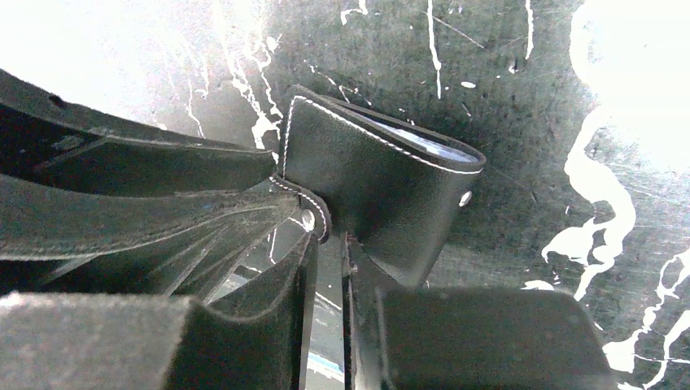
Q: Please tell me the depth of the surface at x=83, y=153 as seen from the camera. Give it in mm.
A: 108 millimetres.
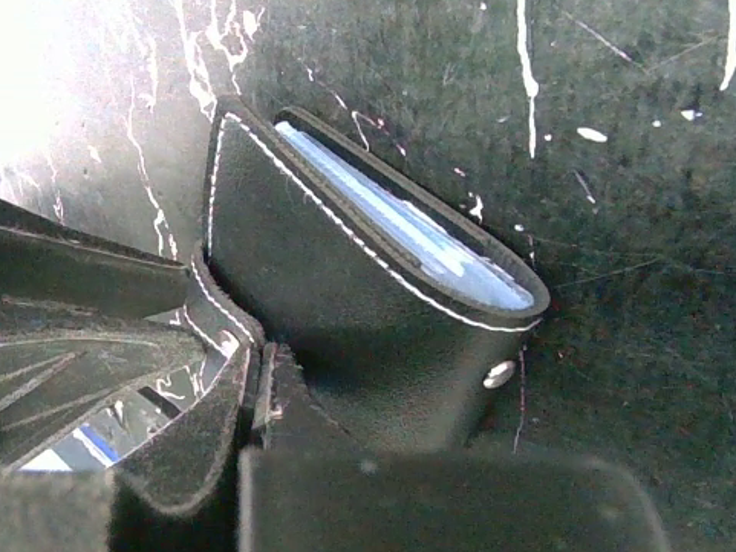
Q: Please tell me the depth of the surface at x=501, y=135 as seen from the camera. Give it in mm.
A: 117 millimetres.
